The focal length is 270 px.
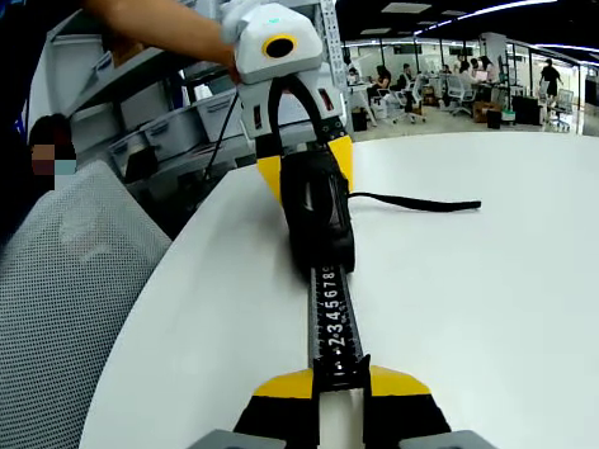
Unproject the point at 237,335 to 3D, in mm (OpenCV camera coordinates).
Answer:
(-46, 76, 174)

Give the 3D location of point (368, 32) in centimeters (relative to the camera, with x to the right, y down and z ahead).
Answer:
(131.9, -436.1, 474.9)

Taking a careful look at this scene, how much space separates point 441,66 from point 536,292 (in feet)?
21.04

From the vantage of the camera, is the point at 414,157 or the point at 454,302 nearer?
the point at 454,302

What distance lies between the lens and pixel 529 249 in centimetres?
16.3

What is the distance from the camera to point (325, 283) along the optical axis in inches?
6.70

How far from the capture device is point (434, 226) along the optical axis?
0.23m

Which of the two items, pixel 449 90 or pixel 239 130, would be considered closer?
pixel 239 130

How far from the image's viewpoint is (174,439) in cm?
10.9

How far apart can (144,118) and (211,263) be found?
233.1cm

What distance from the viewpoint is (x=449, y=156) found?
37.7cm

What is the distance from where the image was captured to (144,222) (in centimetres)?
32.3

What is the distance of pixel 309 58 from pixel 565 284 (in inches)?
11.02

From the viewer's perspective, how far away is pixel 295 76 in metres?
0.23

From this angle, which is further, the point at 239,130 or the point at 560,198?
the point at 239,130

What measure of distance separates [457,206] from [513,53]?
6126 mm

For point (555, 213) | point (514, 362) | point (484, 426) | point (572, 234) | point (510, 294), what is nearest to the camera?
point (484, 426)

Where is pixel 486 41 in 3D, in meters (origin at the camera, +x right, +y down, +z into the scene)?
(3.709, -4.102, 3.670)

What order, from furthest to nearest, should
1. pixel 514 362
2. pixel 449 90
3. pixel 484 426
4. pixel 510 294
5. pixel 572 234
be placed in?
pixel 449 90
pixel 572 234
pixel 510 294
pixel 514 362
pixel 484 426

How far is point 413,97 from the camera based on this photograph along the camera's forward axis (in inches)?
156.20

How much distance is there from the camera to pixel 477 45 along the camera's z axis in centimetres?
401.0

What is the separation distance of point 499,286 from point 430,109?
553.4 cm

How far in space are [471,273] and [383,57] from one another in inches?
248.82
